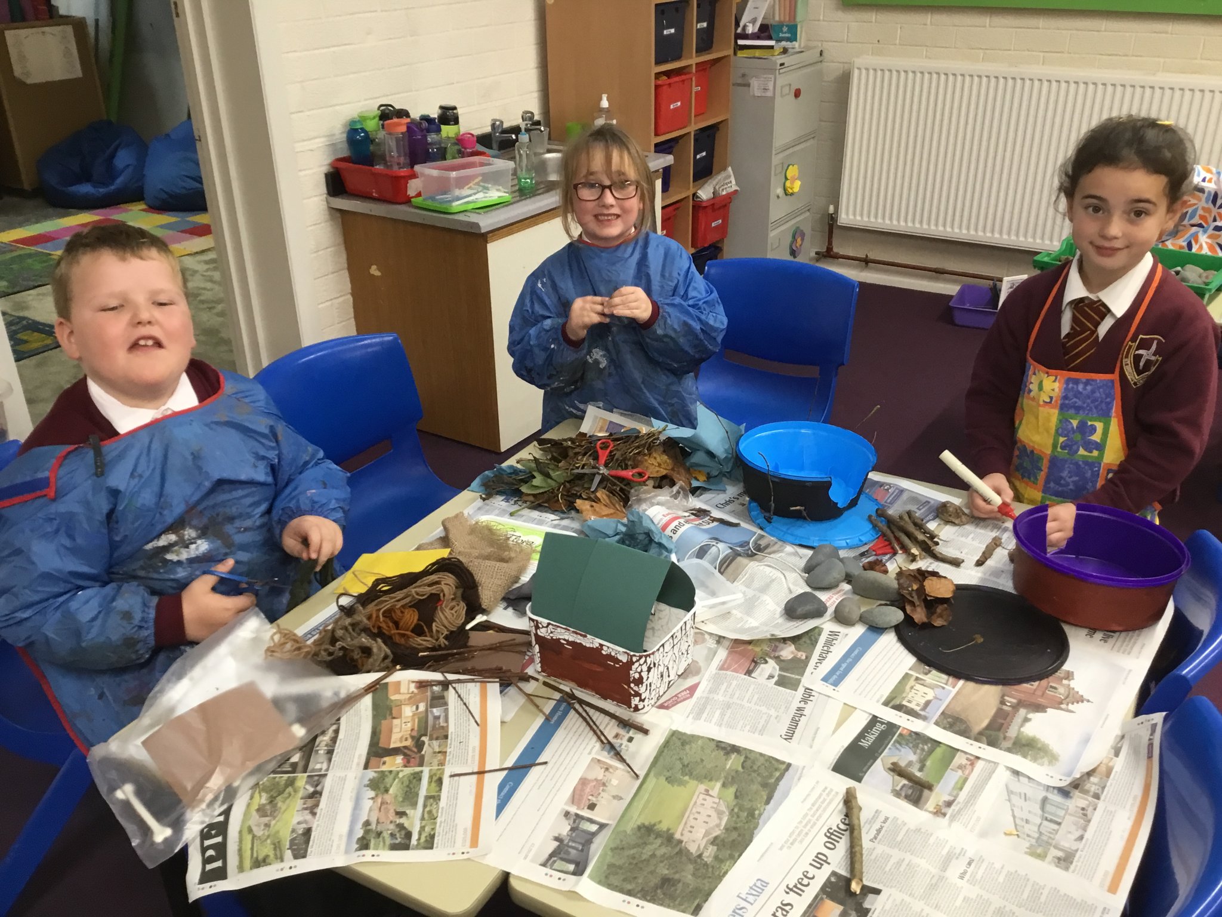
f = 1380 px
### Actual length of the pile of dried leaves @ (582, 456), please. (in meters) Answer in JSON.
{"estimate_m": 0.30}

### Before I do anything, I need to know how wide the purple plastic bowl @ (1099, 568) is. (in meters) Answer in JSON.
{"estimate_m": 0.20}

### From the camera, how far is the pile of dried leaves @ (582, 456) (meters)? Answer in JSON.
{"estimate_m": 1.89}

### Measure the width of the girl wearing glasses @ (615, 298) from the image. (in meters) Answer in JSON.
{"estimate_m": 0.31}

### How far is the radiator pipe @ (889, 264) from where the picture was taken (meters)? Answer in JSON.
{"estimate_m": 4.62}

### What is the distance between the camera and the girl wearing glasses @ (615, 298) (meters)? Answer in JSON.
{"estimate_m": 2.01}

